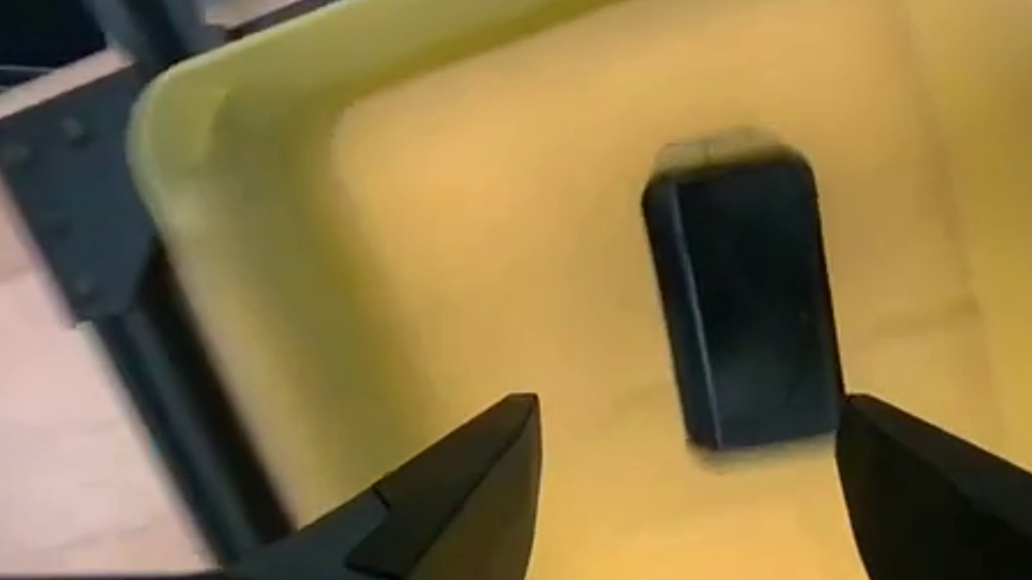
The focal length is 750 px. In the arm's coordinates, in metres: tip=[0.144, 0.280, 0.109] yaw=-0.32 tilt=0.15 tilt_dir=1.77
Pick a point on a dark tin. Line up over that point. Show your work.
Dark tin: at (744, 299)
Where the gripper would land: (685, 368)
Gap right in the image ≈ 0.010 m
Gap up in the image ≈ 0.014 m
Image right, in the arm's axes = (cos(yaw), sin(yaw)) = (cos(-0.32), sin(-0.32)) = (0.949, -0.315)
Image up, in the arm's axes = (-sin(yaw), cos(yaw)) = (0.315, 0.949)
Move = gap right × image right + gap up × image up = 0.010 × (0.949, -0.315) + 0.014 × (0.315, 0.949) = (0.014, 0.010) m
Goal = tip + move = (0.144, 0.280) + (0.014, 0.010) = (0.158, 0.290) m
Distance to move = √(0.014² + 0.010²) = 0.017 m
Lined up before moving (within 0.02 m)? 0.017 < 0.02, so yes
